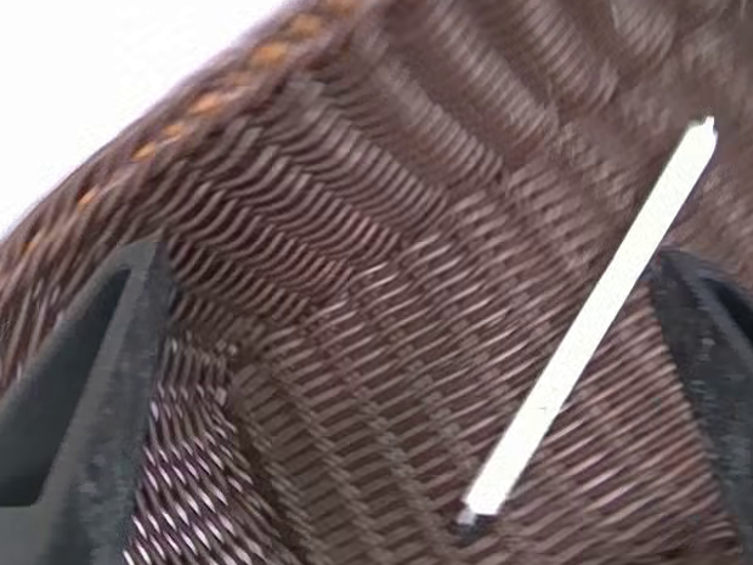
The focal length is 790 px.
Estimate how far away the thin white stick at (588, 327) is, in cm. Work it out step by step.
Physical size ≈ 14.8 cm
Opposite edges: (464, 531), (713, 124)
Size in pixels = √((713 − 464)² + (531 − 124)²) = 477 px
Depth = focal length × physical size / size in pixels = 790 × 14.8 / 477 = 24.5 cm
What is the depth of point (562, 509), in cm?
23.8
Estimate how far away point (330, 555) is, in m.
0.263
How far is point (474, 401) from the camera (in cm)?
25.4
